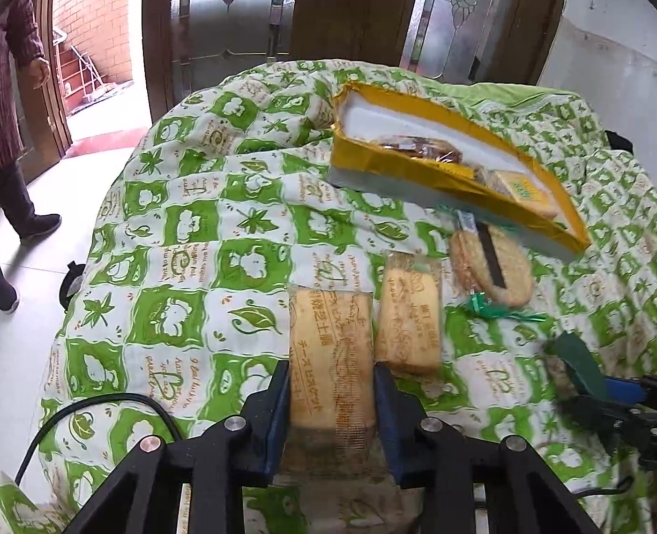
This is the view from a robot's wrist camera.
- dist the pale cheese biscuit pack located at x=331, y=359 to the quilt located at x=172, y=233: 14.5 centimetres.
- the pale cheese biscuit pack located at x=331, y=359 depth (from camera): 11.0 centimetres.
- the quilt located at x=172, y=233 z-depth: 18.0 centimetres.
